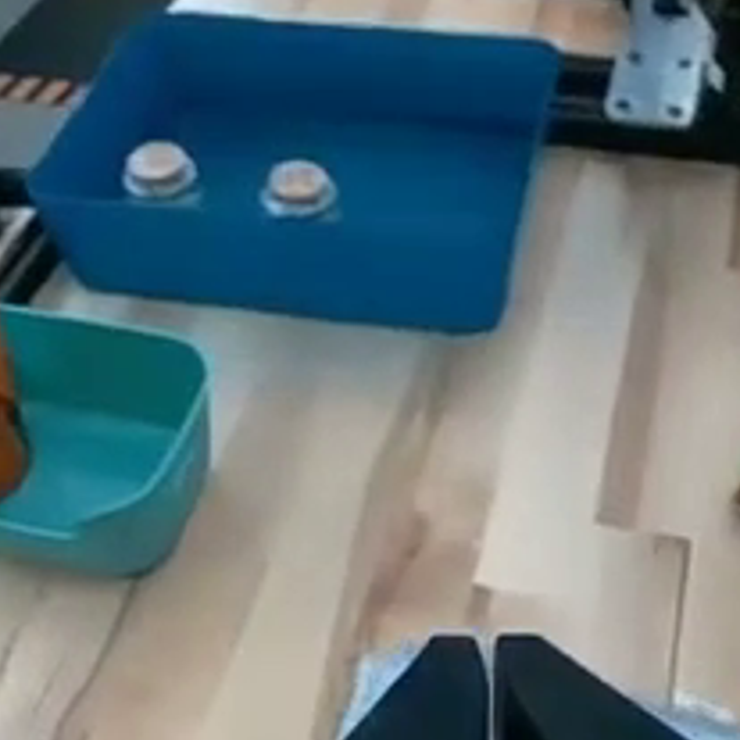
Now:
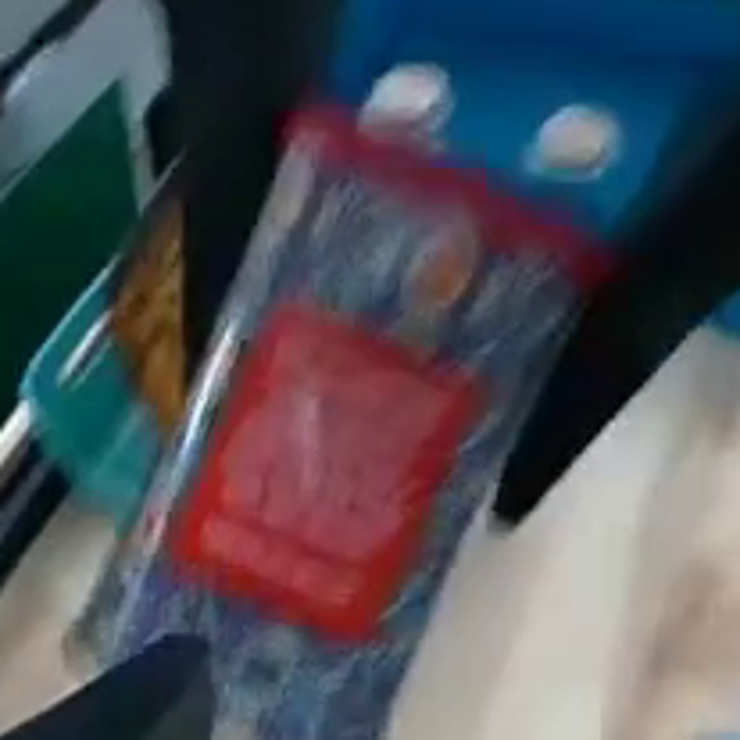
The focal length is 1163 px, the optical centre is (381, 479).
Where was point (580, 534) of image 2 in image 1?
[314, 505]
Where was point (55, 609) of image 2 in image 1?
out of view
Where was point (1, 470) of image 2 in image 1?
out of view
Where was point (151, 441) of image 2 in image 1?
out of view
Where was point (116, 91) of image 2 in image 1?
out of view
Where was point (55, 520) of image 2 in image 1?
out of view
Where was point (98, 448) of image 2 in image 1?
out of view
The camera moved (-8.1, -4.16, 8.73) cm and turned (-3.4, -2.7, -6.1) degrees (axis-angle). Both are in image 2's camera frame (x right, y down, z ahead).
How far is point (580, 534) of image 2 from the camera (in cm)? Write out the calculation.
Same point in image 1: (314, 505)
Lens distortion: small
Without the rotation = (314, 505) rotated by (3.4, 2.7, 6.1) degrees = (370, 432)
Parallax in x = 370 - 580 = -210 px
Pixels from centre = 370 - 381 = -11 px
Depth = (focal length * move right - pixels from centre * move ahead) / parallax = (1163 * (-8.1) - (-11) * 8.73) / (-210) = (-9420.3 - (-96.03)) / (-210) = -9324.27 / (-210) = 44.4 cm
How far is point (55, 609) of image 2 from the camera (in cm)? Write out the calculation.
Same point in image 1: out of view, so can't triangulate
Depth ≈ 42.7 cm
